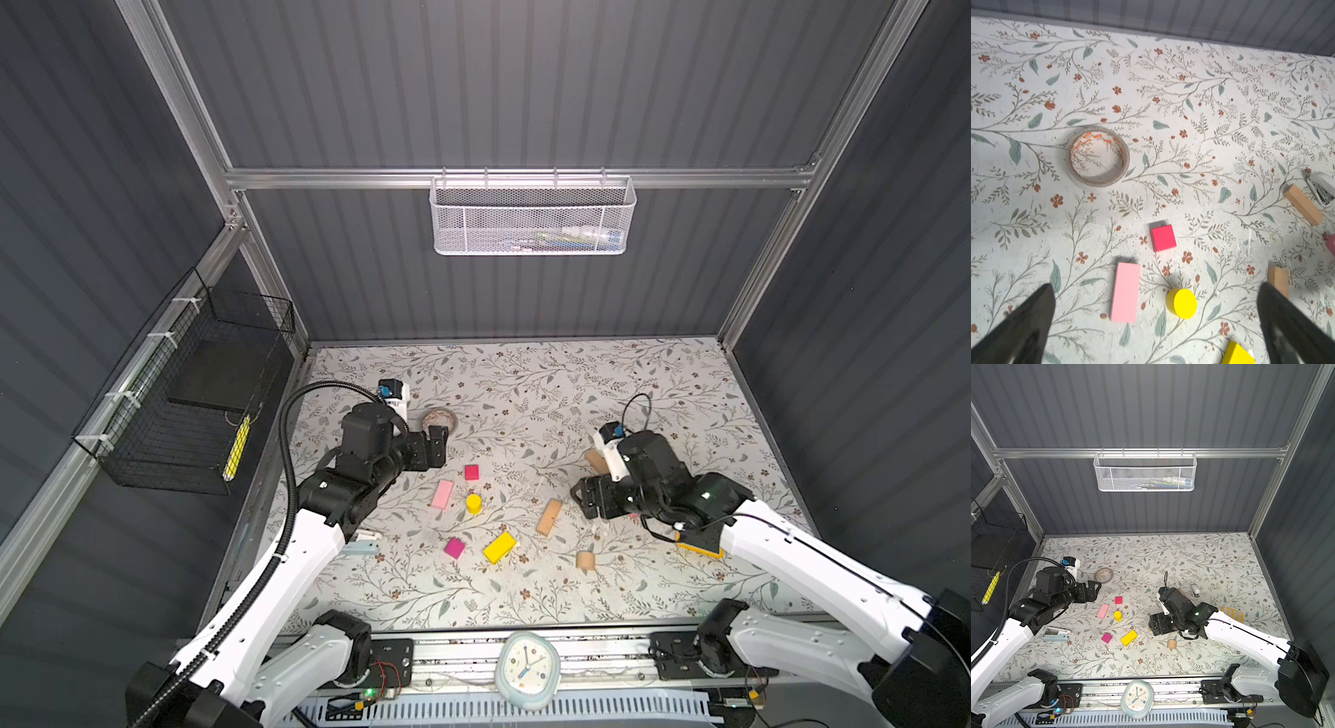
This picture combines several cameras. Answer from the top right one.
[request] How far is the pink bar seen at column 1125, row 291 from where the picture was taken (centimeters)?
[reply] 26.1 centimeters or so.
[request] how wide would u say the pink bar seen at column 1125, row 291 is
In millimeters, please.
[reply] Just about 30 millimeters.
